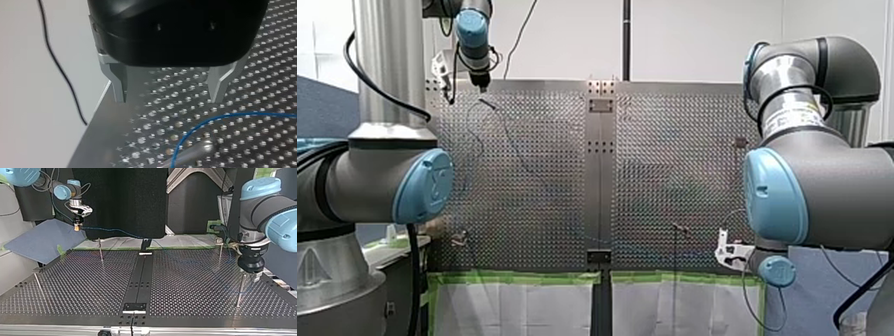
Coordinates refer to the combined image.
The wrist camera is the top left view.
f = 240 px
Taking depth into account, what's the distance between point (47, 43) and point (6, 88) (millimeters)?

84

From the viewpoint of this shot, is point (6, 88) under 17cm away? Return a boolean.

false

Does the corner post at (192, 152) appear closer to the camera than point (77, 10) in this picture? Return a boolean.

true

